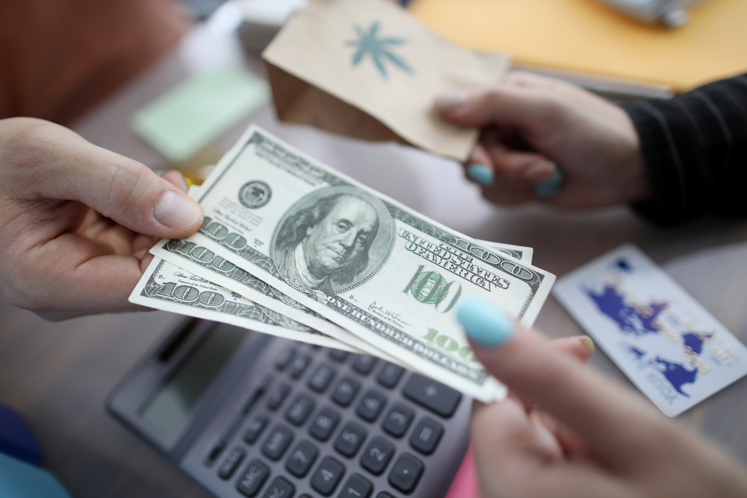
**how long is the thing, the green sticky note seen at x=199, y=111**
8.6 cm

